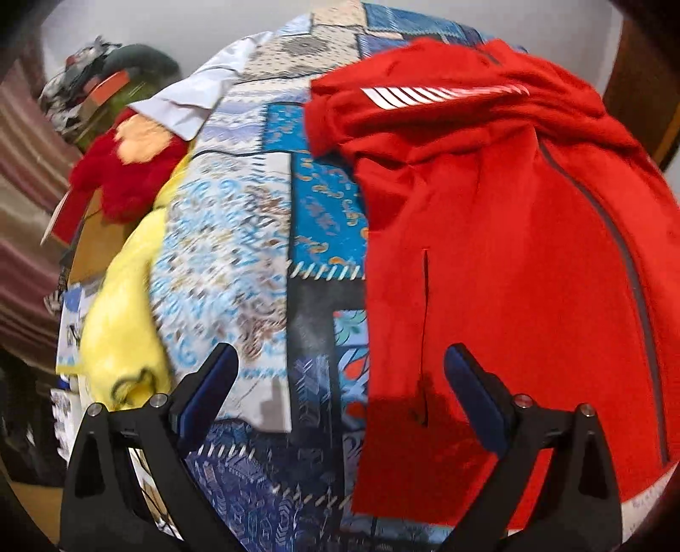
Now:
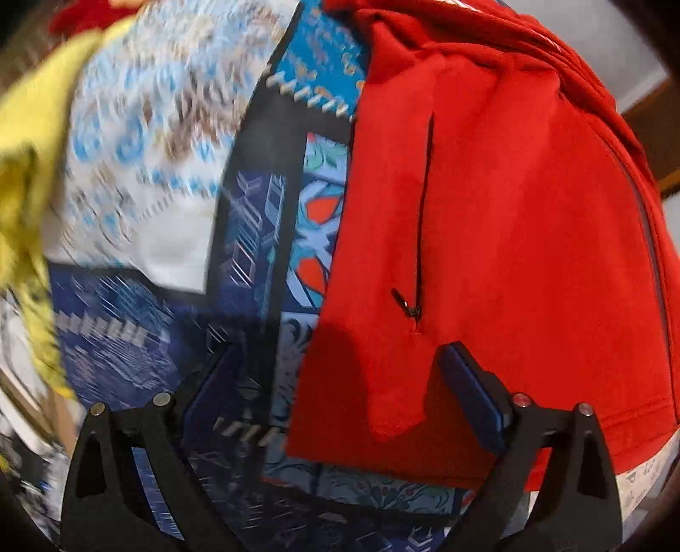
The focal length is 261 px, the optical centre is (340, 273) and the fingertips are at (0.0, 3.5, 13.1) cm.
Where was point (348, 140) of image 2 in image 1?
[364, 303]
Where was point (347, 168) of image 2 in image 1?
[367, 330]
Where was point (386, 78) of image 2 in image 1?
[381, 223]
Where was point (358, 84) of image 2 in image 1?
[363, 233]
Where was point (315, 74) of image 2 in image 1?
[326, 246]
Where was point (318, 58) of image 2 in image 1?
[324, 225]
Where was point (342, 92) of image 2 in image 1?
[351, 252]
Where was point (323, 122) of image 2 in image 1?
[342, 293]
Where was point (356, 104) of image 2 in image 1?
[365, 262]
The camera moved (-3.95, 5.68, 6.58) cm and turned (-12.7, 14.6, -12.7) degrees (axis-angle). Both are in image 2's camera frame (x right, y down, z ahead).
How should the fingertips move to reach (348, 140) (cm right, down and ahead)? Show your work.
Same point in image 1: (364, 303)
Lens distortion: too large to triangulate
Estimated depth ≈ 14.4 cm
Right of the camera ≈ 0.5 cm
Down from the camera ≈ -8.1 cm
From the fingertips = (right, down, depth) - fingertips = (0.5, -8.1, 14.4) - (0.0, 3.5, 13.1) = (0.5, -11.6, 1.3) cm
Between the fingers? no
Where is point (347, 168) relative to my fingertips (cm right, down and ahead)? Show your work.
Same point in image 1: (367, 330)
Lens distortion: too large to triangulate
Estimated depth ≈ 13.8 cm
Right of the camera ≈ 0.4 cm
Down from the camera ≈ -5.9 cm
From the fingertips = (right, down, depth) - fingertips = (0.4, -5.9, 13.8) - (0.0, 3.5, 13.1) = (0.4, -9.4, 0.7) cm
Between the fingers? no
